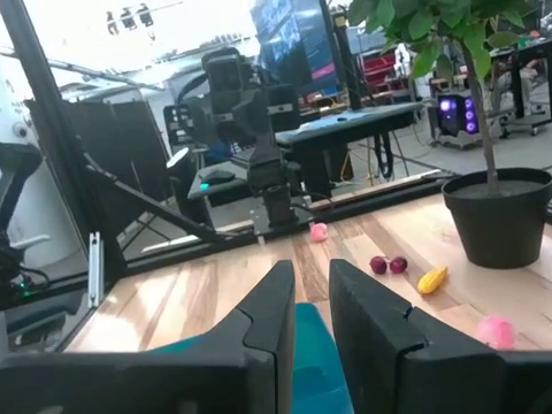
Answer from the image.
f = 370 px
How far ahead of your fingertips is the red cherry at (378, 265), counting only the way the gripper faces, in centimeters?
about 36.0 cm

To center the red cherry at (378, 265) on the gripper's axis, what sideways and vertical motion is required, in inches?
5.2 in to the right / 7.8 in down

